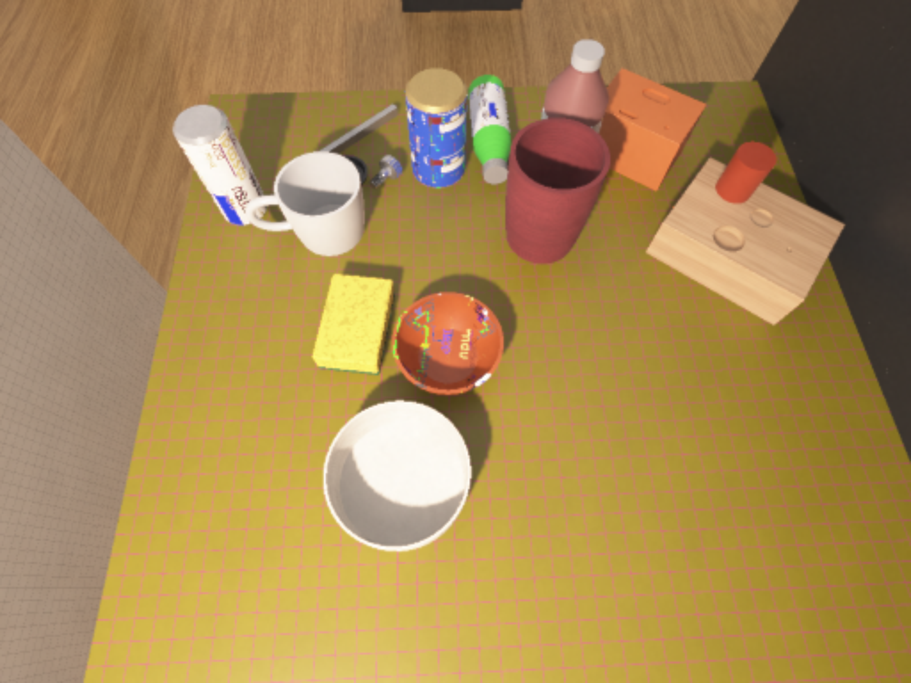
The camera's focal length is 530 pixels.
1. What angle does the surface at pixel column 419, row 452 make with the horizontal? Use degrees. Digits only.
0
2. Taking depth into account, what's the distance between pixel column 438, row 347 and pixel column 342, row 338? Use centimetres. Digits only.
10.1
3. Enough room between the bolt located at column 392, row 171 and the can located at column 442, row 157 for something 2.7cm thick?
no
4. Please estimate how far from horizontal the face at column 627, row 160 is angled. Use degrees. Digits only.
90
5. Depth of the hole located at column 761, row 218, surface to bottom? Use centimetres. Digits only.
0.4
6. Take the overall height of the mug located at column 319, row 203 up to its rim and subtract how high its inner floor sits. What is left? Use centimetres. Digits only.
7.5
